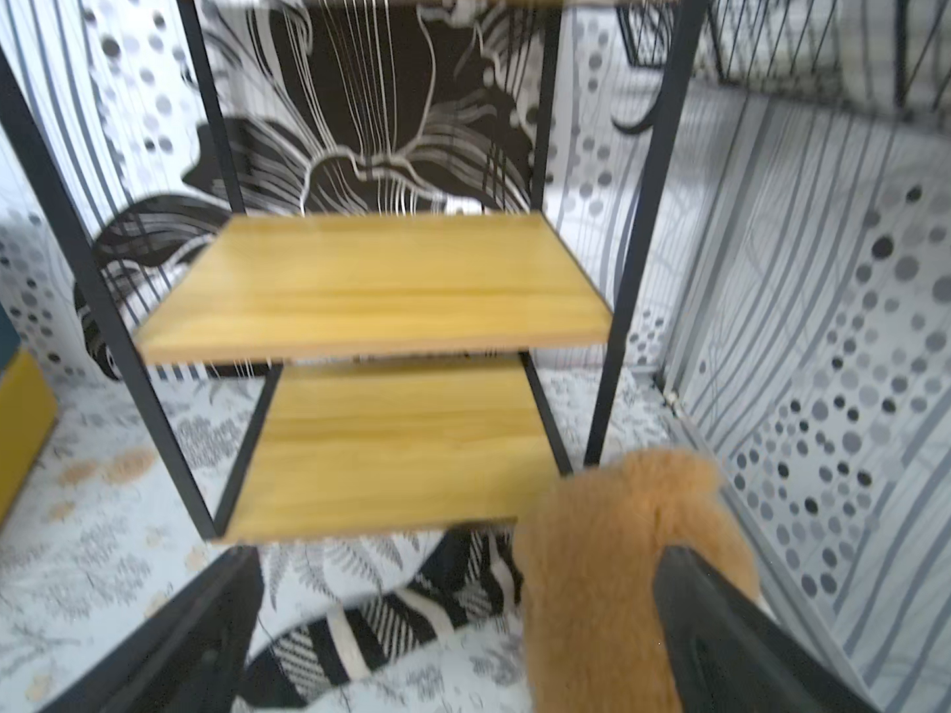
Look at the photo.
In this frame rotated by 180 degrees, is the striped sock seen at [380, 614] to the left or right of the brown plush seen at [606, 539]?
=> right
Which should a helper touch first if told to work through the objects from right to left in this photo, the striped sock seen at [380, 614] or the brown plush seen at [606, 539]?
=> the brown plush
